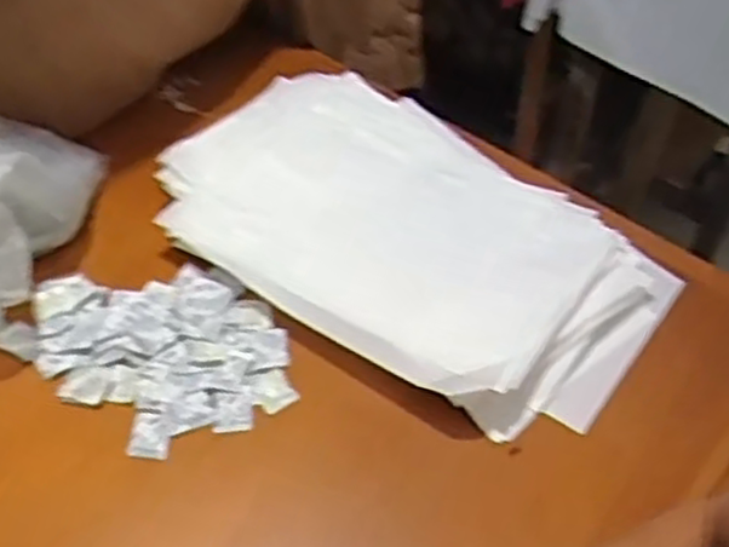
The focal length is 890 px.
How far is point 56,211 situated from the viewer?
78.9cm

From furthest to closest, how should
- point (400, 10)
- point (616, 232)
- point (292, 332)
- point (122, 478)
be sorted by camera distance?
point (400, 10), point (616, 232), point (292, 332), point (122, 478)

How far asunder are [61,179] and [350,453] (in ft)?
1.131

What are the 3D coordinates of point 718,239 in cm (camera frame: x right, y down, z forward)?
(74.5, -7.3, 184.2)

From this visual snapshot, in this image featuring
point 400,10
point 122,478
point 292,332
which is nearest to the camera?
point 122,478

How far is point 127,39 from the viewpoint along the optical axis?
0.861 m

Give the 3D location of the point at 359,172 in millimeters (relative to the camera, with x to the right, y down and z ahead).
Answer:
(-5, -103, 912)

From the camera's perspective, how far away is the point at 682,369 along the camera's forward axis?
794 mm

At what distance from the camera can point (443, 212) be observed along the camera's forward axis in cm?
87.2

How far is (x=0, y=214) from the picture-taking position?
74.6cm

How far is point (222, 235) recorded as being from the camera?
81.5 centimetres

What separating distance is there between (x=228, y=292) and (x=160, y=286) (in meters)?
0.061

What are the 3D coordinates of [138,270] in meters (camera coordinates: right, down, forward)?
(-0.216, -0.003, 0.865)

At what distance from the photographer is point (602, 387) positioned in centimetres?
77.1

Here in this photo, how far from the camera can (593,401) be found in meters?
0.758

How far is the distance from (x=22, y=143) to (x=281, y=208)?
23.4 centimetres

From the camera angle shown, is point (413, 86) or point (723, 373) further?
point (413, 86)

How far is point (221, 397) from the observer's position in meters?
0.734

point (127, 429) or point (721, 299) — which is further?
point (721, 299)

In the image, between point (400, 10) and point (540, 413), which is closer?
point (540, 413)

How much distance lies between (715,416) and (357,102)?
48.5 centimetres

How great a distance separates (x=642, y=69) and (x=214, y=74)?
578mm

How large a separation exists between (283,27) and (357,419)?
0.612 m
